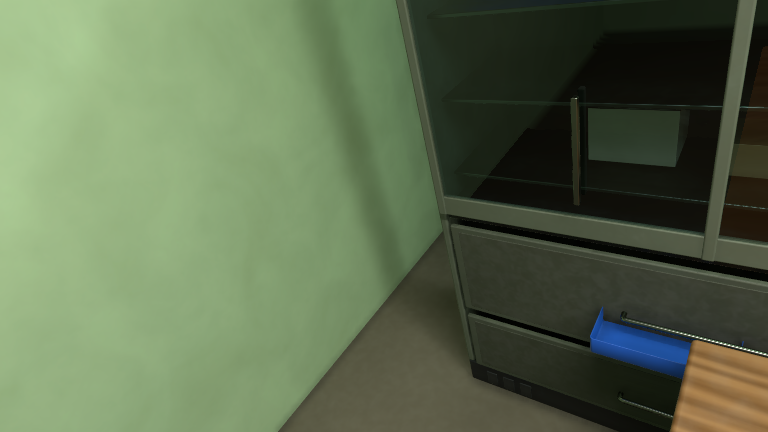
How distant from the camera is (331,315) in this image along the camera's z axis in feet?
7.650

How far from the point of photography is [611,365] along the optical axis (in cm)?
164.0

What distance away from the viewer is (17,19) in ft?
3.940

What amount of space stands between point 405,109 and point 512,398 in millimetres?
1428

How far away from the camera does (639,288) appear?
140.8cm

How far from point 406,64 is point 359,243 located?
0.909 metres

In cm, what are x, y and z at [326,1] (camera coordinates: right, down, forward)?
(-22.6, -84.4, 199.9)

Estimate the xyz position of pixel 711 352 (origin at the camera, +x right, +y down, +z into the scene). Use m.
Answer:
(0.762, 0.317, 1.182)

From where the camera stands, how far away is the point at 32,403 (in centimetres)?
135.9

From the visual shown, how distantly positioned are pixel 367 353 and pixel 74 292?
1343 mm

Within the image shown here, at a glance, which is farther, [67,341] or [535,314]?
[535,314]

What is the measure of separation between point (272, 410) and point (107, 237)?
1.051 m

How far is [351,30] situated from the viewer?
214.2cm

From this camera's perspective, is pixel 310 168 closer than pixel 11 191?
No

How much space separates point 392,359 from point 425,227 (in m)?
0.839

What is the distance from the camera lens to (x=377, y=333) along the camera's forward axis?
2497mm

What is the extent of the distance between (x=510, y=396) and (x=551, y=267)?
0.760m

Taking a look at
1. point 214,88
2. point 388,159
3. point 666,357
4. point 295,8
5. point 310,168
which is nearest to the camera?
point 666,357

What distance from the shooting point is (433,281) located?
8.912ft

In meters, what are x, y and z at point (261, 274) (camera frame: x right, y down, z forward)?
(-0.469, 0.224, 1.947)

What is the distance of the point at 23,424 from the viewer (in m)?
1.349

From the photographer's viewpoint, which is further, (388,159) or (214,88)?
(388,159)

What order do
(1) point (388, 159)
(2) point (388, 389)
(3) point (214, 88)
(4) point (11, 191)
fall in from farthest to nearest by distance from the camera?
(1) point (388, 159) > (2) point (388, 389) > (3) point (214, 88) > (4) point (11, 191)
